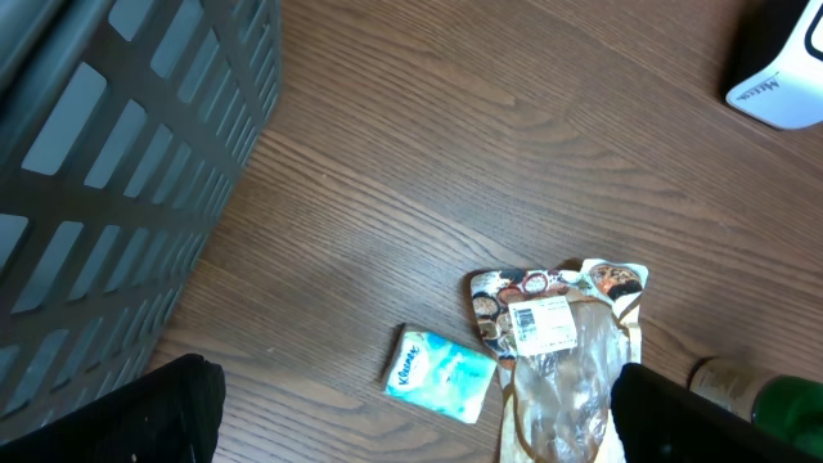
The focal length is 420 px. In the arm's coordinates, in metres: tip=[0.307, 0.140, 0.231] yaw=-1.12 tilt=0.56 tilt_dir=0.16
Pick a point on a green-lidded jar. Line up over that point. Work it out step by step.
Green-lidded jar: at (773, 399)
Where the gripper would land: (357, 299)
Gap right in the picture ≈ 0.304 m
Gap up in the picture ≈ -0.069 m
Picture right, in the arm's axes = (cos(yaw), sin(yaw)) = (cos(-1.12), sin(-1.12)) = (0.436, -0.900)
Picture up, in the arm's axes = (-sin(yaw), cos(yaw)) = (0.900, 0.436)
Move = gap right × picture right + gap up × picture up = 0.304 × (0.436, -0.900) + (-0.069) × (0.900, 0.436) = (0.070, -0.304) m
Goal = tip + move = (0.307, 0.140) + (0.070, -0.304) = (0.377, -0.164) m
Distance to move = √(0.070² + (-0.304)²) = 0.312 m
Lined up to begin with (within 0.02 m)? 0.312 ≥ 0.02, so no
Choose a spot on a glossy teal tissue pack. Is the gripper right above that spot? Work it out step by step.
Glossy teal tissue pack: at (439, 373)
Where the gripper would land: (357, 299)
Gap right in the picture ≈ 0.060 m
Gap up in the picture ≈ -0.053 m
Picture right, in the arm's axes = (cos(yaw), sin(yaw)) = (cos(-1.12), sin(-1.12)) = (0.436, -0.900)
Picture up, in the arm's axes = (-sin(yaw), cos(yaw)) = (0.900, 0.436)
Move = gap right × picture right + gap up × picture up = 0.060 × (0.436, -0.900) + (-0.053) × (0.900, 0.436) = (-0.022, -0.077) m
Goal = tip + move = (0.307, 0.140) + (-0.022, -0.077) = (0.285, 0.063) m
Distance to move = √((-0.022)² + (-0.077)²) = 0.080 m
Lined up (within 0.02 m)? 0.080 ≥ 0.02, so no
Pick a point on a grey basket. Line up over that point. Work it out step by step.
Grey basket: at (142, 77)
Where the gripper would land: (357, 299)
Gap right in the picture ≈ -0.076 m
Gap up in the picture ≈ 0.081 m
Picture right, in the arm's axes = (cos(yaw), sin(yaw)) = (cos(-1.12), sin(-1.12)) = (0.436, -0.900)
Picture up, in the arm's axes = (-sin(yaw), cos(yaw)) = (0.900, 0.436)
Move = gap right × picture right + gap up × picture up = -0.076 × (0.436, -0.900) + 0.081 × (0.900, 0.436) = (0.040, 0.104) m
Goal = tip + move = (0.307, 0.140) + (0.040, 0.104) = (0.347, 0.244) m
Distance to move = √(0.040² + 0.104²) = 0.111 m
Lined up to begin with (within 0.02 m)? 0.111 ≥ 0.02, so no
